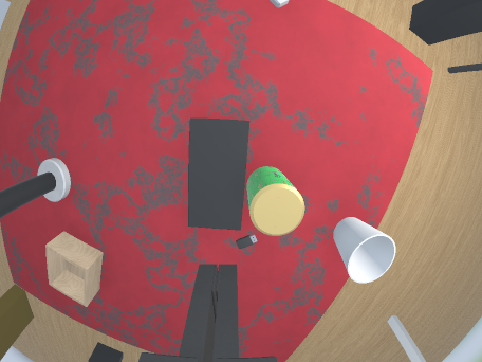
1. how far left or right do the fingers have to go to be in line with the box at (217, 173)
[metres] Answer in JSON. Count left as positive.
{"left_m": 0.020}
2. What is the vertical displacement of the box at (217, 173) from the gripper axis in the end effector's frame (metres)? Answer in JSON. Count down as positive.
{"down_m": -0.005}
3. distance gripper fingertips→the cup at (368, 253) (metres)? Answer in JSON.
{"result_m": 0.361}
4. Please find the distance between the plug at (245, 241) and the gripper's fingertips. [metres] Answer in JSON.
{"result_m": 0.295}
5. What move in the plane perpendicular to the gripper's axis makes the tool tip face the spot at pixel (165, 145) head-on (metres)? Answer in JSON. Positive means left and down.
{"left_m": 0.106, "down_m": -0.049}
6. Do I correct left or right to get aligned with the can at (274, 202)? Answer in JSON.
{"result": "right"}
7. By how much should the gripper move forward to bring its tips level with the spot at pixel (122, 176) (metres)? Answer in JSON.
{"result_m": 0.278}
